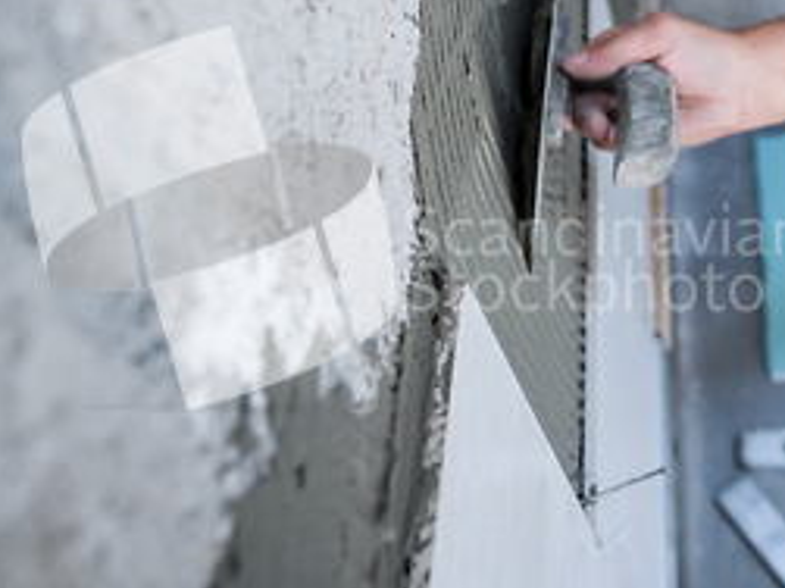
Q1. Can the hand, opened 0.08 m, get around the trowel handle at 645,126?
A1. Yes

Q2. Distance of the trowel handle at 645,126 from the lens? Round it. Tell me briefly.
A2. About 0.68 m.

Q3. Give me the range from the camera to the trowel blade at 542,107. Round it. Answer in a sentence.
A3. It's about 0.66 m away.

